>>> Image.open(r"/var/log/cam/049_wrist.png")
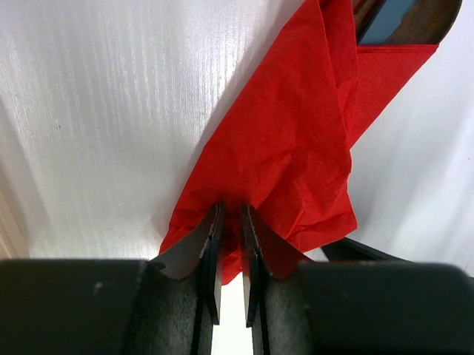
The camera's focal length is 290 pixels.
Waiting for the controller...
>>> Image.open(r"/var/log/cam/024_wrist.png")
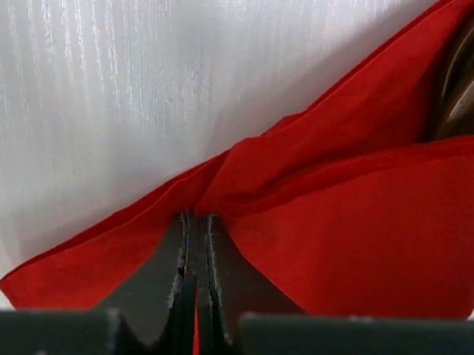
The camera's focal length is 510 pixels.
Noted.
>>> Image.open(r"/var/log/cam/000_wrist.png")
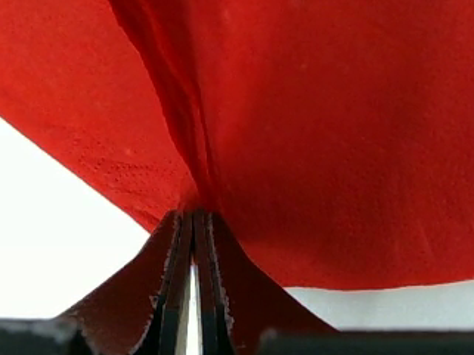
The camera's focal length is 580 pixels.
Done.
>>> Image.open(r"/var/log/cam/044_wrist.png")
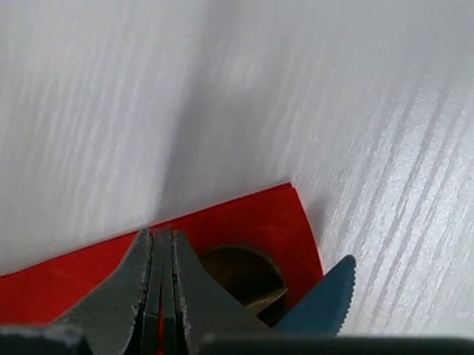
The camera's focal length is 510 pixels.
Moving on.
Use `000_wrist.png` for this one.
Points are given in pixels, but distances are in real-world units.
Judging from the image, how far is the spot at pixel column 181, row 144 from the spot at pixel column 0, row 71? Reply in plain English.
The straight-line distance between the spot at pixel column 181, row 144 and the spot at pixel column 0, row 71 is 5.6 centimetres.

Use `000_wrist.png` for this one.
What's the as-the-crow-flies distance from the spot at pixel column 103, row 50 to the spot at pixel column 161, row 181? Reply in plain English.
A string stretched from the spot at pixel column 103, row 50 to the spot at pixel column 161, row 181 would measure 3.7 centimetres.

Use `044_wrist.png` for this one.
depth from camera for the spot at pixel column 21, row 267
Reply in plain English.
The z-distance from the camera to the spot at pixel column 21, row 267 is 17.0 centimetres.

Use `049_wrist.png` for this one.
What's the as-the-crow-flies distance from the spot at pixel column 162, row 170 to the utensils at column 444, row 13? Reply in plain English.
A straight line from the spot at pixel column 162, row 170 to the utensils at column 444, row 13 would be 16.3 centimetres long.

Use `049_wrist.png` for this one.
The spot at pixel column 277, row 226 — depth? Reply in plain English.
The spot at pixel column 277, row 226 is at a depth of 15.2 centimetres.

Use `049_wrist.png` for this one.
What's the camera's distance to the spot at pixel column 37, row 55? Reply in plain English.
The image puts the spot at pixel column 37, row 55 at a depth of 10.8 centimetres.

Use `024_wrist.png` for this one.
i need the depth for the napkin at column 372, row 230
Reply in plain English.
Looking through the camera, the napkin at column 372, row 230 is about 15.7 centimetres away.

